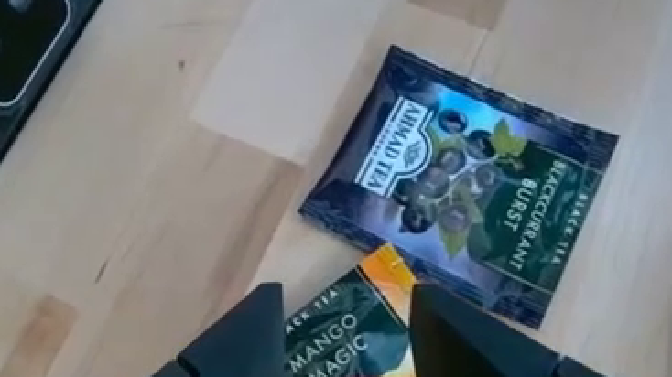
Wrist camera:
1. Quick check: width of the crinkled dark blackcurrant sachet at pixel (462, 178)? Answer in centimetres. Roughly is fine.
7 centimetres
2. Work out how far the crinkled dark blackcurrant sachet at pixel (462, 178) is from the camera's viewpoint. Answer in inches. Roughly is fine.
7 inches
